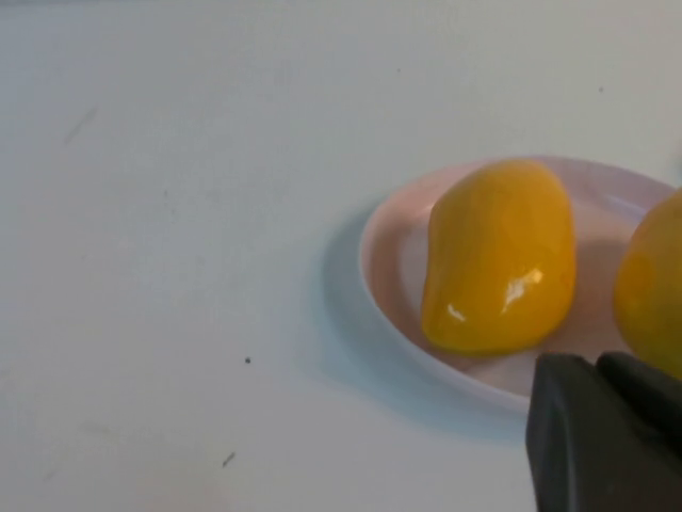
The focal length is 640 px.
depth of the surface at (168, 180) 39.9 cm
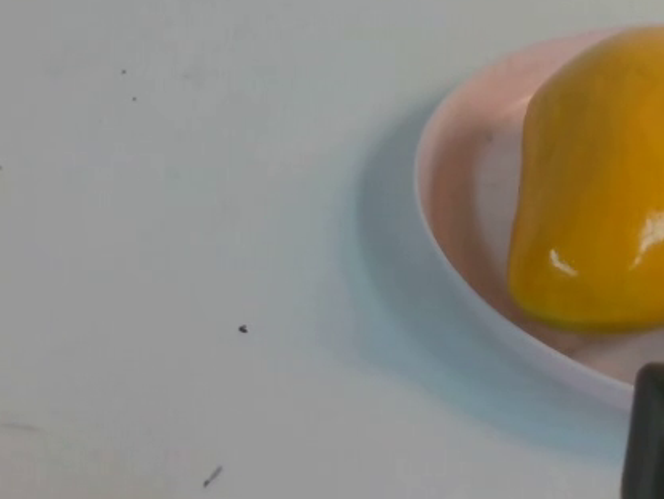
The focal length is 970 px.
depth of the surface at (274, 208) 32.4 cm
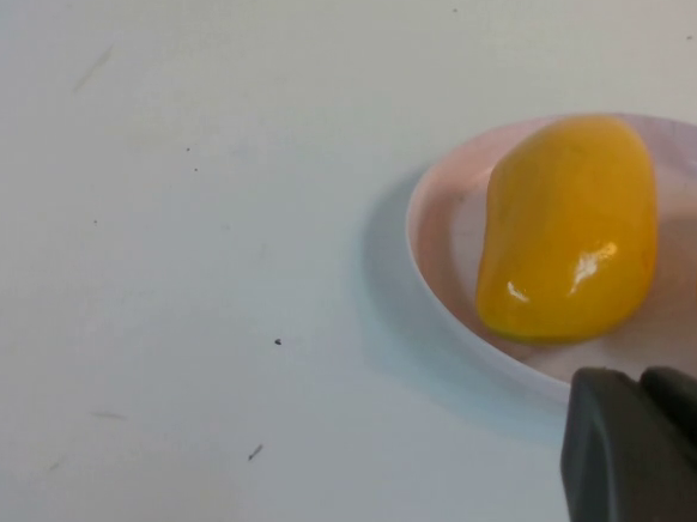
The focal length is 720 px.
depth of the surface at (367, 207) 34.8 cm
